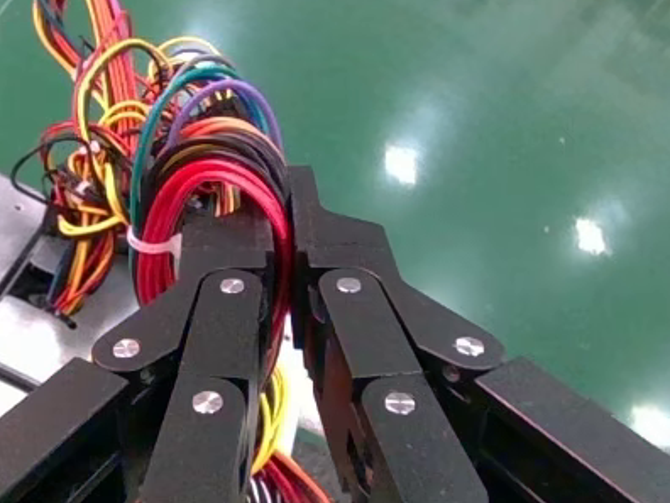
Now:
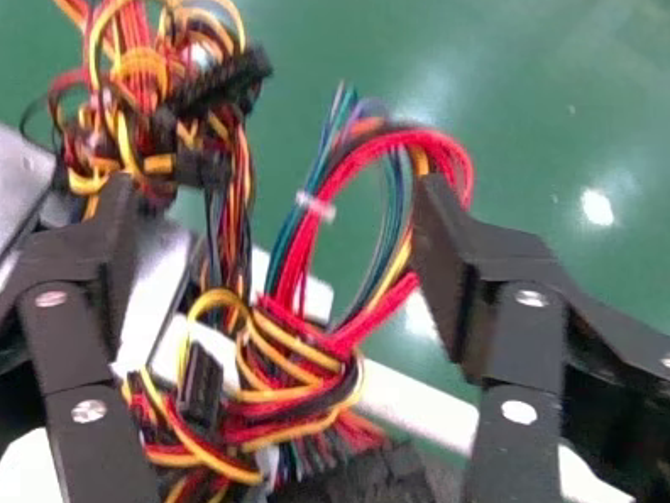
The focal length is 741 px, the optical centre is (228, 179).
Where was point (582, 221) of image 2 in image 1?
[574, 250]
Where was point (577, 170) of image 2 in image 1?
[569, 200]
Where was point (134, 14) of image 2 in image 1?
[122, 67]
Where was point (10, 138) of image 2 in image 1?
[3, 183]
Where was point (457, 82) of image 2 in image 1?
[448, 112]
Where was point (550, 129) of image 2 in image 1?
[541, 158]
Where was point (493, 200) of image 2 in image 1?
[483, 231]
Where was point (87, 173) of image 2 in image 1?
[76, 219]
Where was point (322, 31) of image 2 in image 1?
[314, 62]
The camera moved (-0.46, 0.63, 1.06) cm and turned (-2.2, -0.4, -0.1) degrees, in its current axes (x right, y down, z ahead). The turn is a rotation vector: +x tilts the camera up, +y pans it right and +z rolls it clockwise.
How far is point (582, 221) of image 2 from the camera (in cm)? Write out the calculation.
Same point in image 1: (574, 250)
Lens distortion: small
Without the rotation = (574, 250) rotated by (2.2, 0.4, 0.1) degrees = (579, 222)
Shift in x = 579 − 582 = -3 px, too small to triangulate
Depth by eye ≈ 237.5 cm
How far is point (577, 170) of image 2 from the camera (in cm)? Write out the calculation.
Same point in image 1: (569, 200)
Lens distortion: small
Without the rotation = (569, 200) rotated by (2.2, 0.4, 0.1) degrees = (575, 172)
Shift in x = 575 − 577 = -2 px, too small to triangulate
Depth by eye ≈ 254.9 cm
